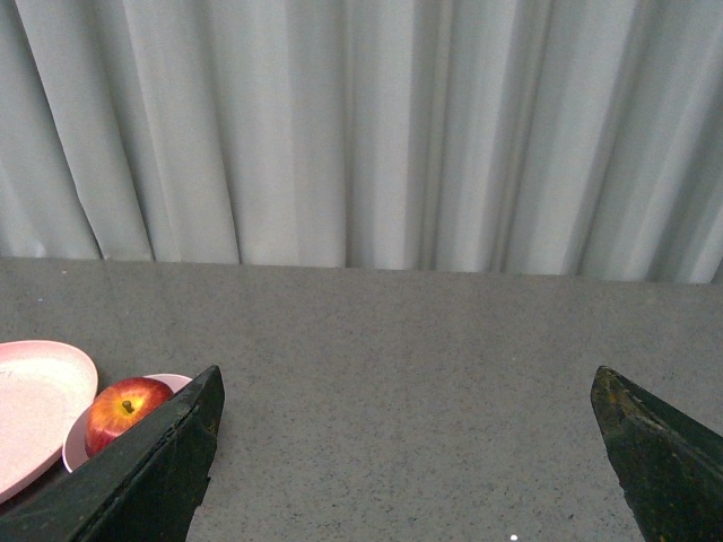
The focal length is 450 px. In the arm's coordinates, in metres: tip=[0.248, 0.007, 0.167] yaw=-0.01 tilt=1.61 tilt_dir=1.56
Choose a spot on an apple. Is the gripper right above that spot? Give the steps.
Apple: at (125, 412)
Going straight down, the gripper lands: below the picture
Offset right in the picture ≈ -0.201 m
Offset up in the picture ≈ 0.187 m
Picture right, in the arm's axes = (cos(yaw), sin(yaw)) = (cos(-0.01), sin(-0.01)) = (1.000, -0.010)
Picture up, in the arm's axes = (-sin(yaw), cos(yaw)) = (0.010, 1.000)
Move = offset right × picture right + offset up × picture up = -0.201 × (1.000, -0.010) + 0.187 × (0.010, 1.000) = (-0.199, 0.189) m
Target = tip + move = (0.248, 0.007) + (-0.199, 0.189) = (0.049, 0.196) m
Length of the move = √((-0.199)² + 0.189²) = 0.274 m
Lined up (within 0.02 m)? 0.274 ≥ 0.02, so no
